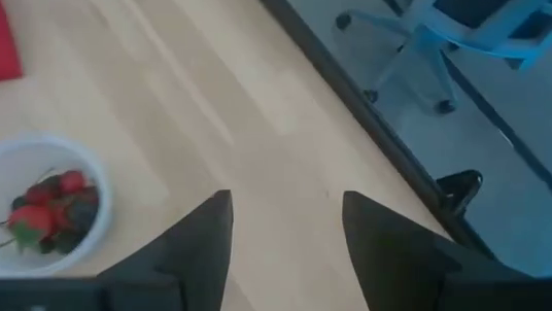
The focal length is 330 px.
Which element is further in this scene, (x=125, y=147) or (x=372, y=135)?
(x=372, y=135)

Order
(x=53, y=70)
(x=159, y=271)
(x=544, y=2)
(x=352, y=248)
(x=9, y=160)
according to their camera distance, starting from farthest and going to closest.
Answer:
1. (x=544, y=2)
2. (x=53, y=70)
3. (x=9, y=160)
4. (x=352, y=248)
5. (x=159, y=271)

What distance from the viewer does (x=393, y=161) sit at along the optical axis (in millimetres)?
435

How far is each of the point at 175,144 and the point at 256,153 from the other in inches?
3.66

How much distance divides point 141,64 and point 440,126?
4.332 feet

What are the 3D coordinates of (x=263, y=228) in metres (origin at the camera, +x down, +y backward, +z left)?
(0.080, -0.369, 0.015)

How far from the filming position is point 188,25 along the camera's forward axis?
41.2 cm

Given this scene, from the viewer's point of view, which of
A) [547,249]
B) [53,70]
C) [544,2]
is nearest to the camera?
[53,70]

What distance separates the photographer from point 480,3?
99.8 centimetres

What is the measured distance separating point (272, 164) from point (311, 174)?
0.049 meters

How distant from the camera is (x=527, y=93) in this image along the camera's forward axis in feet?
5.186

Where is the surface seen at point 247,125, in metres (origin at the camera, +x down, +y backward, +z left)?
(-0.036, -0.397, 0.034)

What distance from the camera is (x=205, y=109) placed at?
0.388 metres

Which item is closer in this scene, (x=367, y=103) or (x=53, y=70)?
(x=53, y=70)

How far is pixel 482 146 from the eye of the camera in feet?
4.689

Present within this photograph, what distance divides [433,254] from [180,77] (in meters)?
0.373

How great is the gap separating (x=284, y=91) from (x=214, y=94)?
8.9cm

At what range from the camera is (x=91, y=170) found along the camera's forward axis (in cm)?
30.2

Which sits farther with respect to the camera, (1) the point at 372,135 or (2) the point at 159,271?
(1) the point at 372,135

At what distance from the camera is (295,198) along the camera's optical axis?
0.389 m

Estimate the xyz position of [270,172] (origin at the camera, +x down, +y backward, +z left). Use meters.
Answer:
(0.020, -0.389, 0.007)

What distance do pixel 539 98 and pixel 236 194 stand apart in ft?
5.882

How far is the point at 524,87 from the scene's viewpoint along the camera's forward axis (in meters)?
1.587
